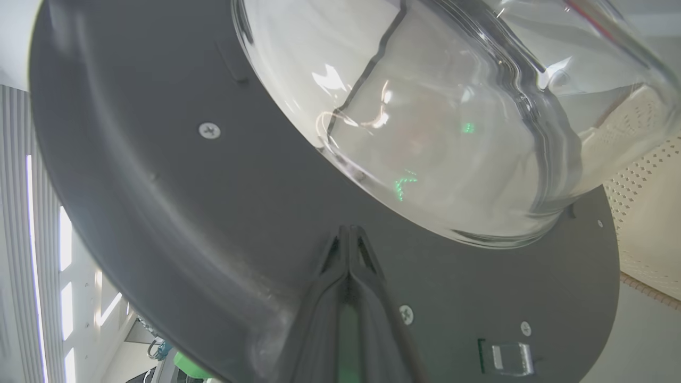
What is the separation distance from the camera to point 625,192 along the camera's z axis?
0.476 m
